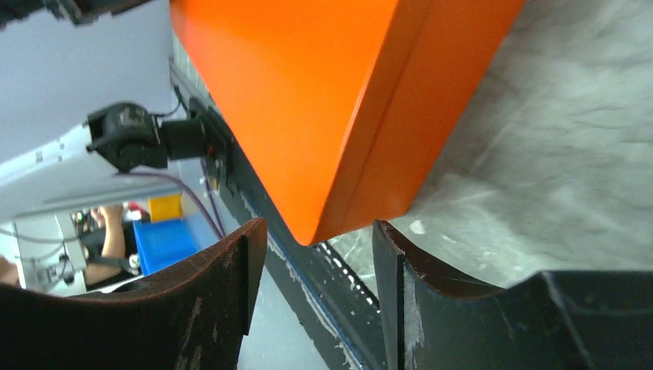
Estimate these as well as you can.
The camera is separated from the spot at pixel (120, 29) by 629 mm.
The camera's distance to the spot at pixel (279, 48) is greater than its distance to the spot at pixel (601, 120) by 47 mm.
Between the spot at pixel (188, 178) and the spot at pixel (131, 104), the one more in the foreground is the spot at pixel (131, 104).
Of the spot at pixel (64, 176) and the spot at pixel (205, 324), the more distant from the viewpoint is the spot at pixel (64, 176).
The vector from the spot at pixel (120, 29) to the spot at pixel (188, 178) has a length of 307 mm.
